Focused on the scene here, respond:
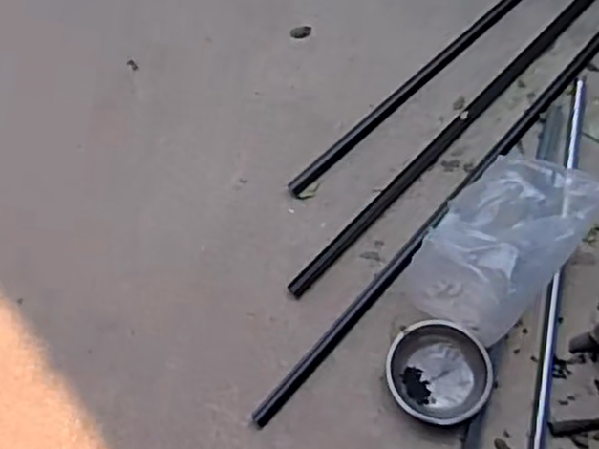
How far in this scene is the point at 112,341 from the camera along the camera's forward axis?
1480mm

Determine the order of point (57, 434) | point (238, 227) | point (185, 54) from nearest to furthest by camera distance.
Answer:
point (57, 434)
point (238, 227)
point (185, 54)

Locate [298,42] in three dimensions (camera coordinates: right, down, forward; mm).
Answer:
(-5, -469, 1768)

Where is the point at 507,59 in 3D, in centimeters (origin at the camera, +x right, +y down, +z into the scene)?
(49.2, -39.3, 167.0)

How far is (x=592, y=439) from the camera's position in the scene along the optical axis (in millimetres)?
1400

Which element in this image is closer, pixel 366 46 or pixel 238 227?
pixel 238 227

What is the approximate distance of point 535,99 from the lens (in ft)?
5.47

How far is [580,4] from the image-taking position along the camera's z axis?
1721mm

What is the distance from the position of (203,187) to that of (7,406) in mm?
640

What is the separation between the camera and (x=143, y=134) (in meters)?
1.66

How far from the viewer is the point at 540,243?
1383mm

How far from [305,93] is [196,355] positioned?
2.258 ft

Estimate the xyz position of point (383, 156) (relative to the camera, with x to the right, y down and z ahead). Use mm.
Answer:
(194, -161, 1627)

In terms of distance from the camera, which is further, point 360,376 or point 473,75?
point 473,75

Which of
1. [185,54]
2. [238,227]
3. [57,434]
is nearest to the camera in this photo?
[57,434]

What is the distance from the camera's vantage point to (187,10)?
70.45 inches

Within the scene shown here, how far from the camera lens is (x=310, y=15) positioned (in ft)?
5.89

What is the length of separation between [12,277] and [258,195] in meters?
0.59

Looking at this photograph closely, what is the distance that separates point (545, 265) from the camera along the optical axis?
141.7cm

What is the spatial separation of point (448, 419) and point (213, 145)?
0.81 metres

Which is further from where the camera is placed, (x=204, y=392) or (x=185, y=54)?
(x=185, y=54)

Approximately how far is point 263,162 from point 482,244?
571mm

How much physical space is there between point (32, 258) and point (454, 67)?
1091 millimetres
